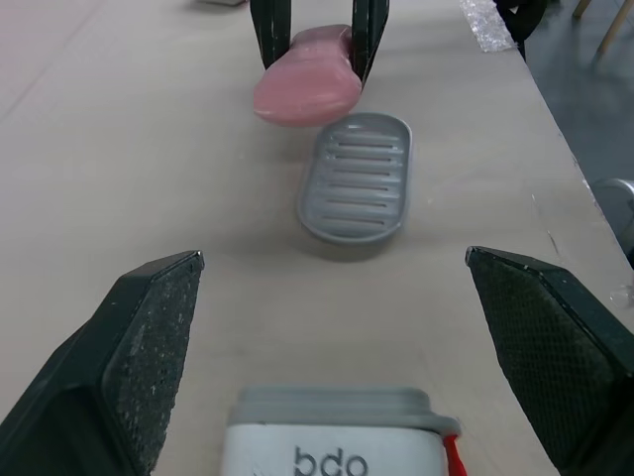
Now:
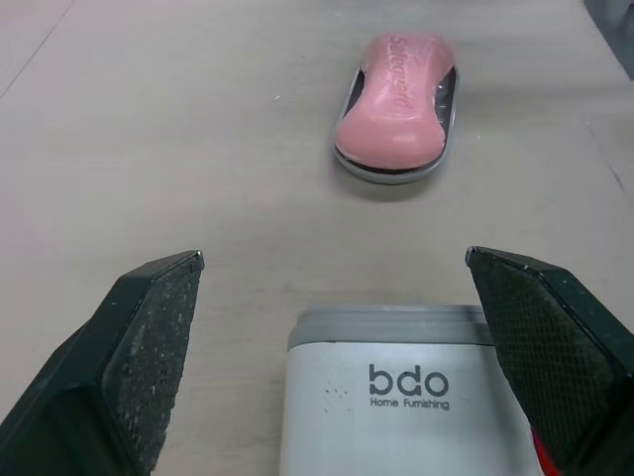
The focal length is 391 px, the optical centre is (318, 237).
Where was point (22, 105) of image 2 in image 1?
out of view
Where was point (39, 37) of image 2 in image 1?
[16, 60]
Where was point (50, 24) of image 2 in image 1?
[27, 49]
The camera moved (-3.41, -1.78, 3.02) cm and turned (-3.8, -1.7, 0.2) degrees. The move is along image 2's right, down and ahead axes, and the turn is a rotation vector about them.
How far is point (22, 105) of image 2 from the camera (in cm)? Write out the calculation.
In image 1: out of view, so can't triangulate
Depth: about 25.1 cm
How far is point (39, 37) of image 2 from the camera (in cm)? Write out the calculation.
In image 1: (16, 60)
Lens distortion: small
With the camera's turn undone = (16, 60) rotated by (3.8, 1.7, -0.2) degrees = (24, 33)
Parallax in x = 24 - 39 = -15 px
Pixels from centre = 24 - 318 = -294 px
Depth = (focal length * move right - pixels from centre * move ahead) / parallax = (391 * (-3.41) - (-294) * 3.02) / (-15) = (-1333.31 - (-887.88)) / (-15) = -445.43 / (-15) = 29.7 cm
